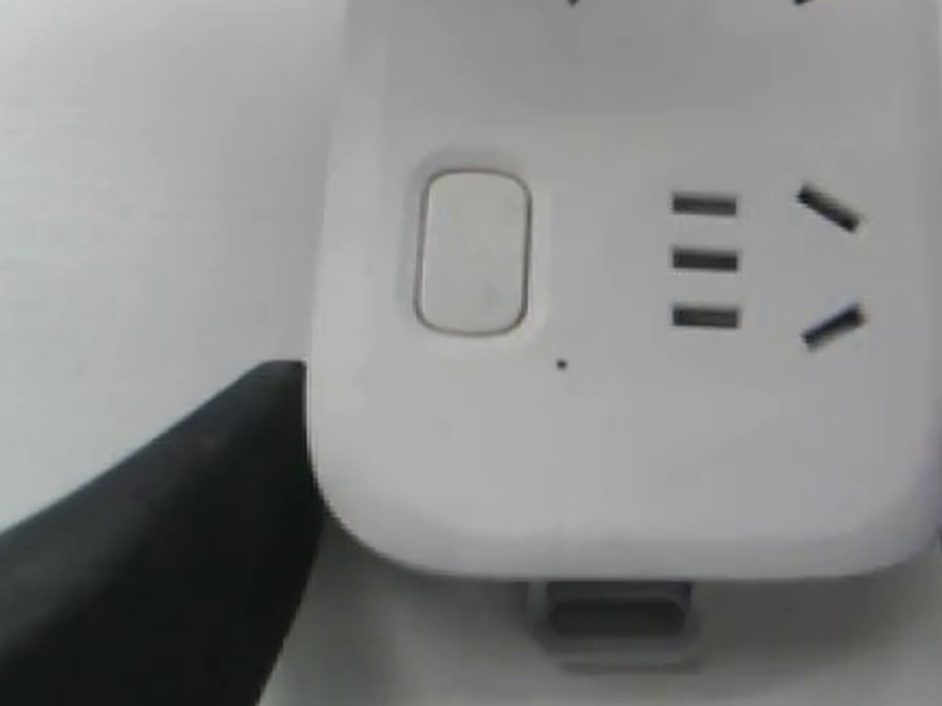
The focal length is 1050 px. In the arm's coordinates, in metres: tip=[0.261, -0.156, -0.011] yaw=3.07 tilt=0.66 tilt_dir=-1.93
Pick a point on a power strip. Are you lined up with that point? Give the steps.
Power strip: at (634, 174)
Spot straight below the gripper: (643, 493)
Offset right in the picture ≈ -0.006 m
Offset up in the picture ≈ 0.030 m
Picture right, in the arm's axes = (cos(yaw), sin(yaw)) = (cos(3.07), sin(3.07)) = (-0.997, 0.072)
Picture up, in the arm's axes = (-sin(yaw), cos(yaw)) = (-0.072, -0.997)
Move = offset right * picture right + offset up * picture up = -0.006 * (-0.997, 0.072) + 0.030 * (-0.072, -0.997) = (0.004, -0.030) m
Target = tip + move = (0.261, -0.156) + (0.004, -0.030) = (0.265, -0.186) m
Length of the move = sqrt(0.004^2 + (-0.030)^2) = 0.030 m
Lined up (within 0.02 m)? 0.030 >= 0.02, so no
